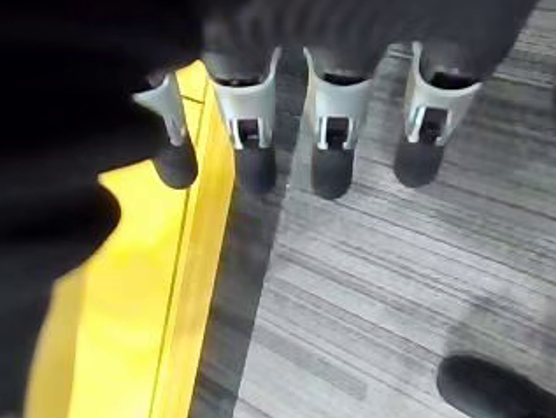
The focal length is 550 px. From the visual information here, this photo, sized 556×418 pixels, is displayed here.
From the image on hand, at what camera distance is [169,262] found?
589 mm

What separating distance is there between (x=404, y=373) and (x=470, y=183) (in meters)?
0.232

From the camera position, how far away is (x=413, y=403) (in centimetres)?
64.1

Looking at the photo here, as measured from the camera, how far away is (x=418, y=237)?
0.612m

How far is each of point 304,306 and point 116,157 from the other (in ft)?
2.106

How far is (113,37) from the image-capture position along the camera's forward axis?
2.56 inches

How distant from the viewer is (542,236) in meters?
0.552

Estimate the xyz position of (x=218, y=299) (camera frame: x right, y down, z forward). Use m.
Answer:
(-0.083, 0.126, 0.763)

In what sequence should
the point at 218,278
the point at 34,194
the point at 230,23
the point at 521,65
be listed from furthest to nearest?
the point at 218,278 → the point at 521,65 → the point at 230,23 → the point at 34,194

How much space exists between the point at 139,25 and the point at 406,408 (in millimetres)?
655

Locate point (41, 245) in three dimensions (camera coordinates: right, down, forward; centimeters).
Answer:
(-2.7, 0.4, 6.1)

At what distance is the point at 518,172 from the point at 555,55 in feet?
0.365

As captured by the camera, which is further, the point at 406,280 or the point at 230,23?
the point at 406,280

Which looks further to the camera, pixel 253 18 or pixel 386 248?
pixel 386 248

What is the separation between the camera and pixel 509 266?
57.1 cm

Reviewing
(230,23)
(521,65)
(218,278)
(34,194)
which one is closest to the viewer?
(34,194)

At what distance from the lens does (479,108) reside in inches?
22.41

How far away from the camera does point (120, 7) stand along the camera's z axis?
0.064 metres

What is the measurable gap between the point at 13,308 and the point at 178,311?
578mm

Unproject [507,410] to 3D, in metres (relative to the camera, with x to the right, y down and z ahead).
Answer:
(0.228, 0.200, 0.550)

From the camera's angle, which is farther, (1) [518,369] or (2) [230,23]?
(1) [518,369]

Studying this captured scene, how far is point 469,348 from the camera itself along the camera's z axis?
0.599 meters

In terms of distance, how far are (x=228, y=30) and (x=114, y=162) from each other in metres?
0.031
